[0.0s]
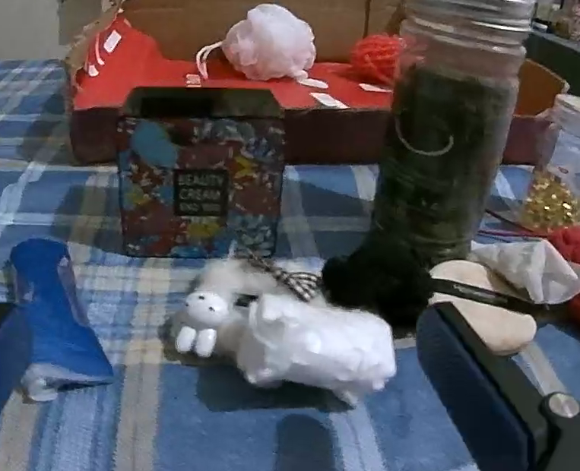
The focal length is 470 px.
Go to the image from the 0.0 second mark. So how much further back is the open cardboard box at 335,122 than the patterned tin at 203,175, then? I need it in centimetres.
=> 8.9cm
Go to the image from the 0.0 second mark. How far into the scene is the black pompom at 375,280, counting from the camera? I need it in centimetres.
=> 17.0cm
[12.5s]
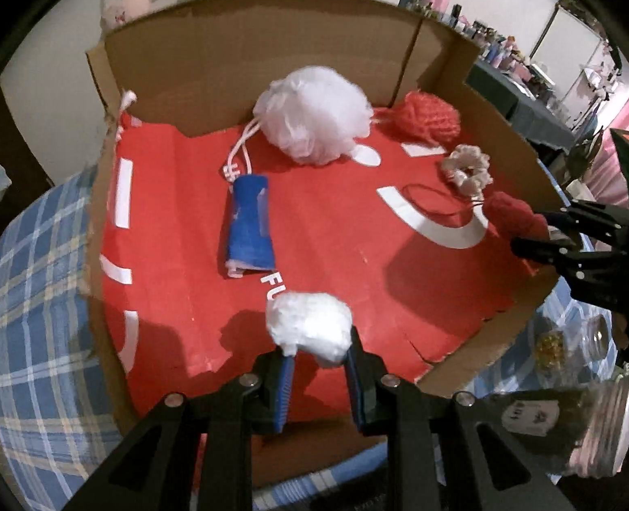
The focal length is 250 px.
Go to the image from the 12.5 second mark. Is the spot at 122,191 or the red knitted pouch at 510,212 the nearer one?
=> the spot at 122,191
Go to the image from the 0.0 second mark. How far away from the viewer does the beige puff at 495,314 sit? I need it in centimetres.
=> 17.4cm
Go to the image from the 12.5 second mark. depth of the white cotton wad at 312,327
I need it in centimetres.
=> 9.2cm
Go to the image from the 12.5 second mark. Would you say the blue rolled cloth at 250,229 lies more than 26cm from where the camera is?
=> no
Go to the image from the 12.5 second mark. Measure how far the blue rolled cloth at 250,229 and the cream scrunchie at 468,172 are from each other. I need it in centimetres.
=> 21.3cm
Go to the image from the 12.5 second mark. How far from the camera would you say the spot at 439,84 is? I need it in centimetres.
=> 23.6cm
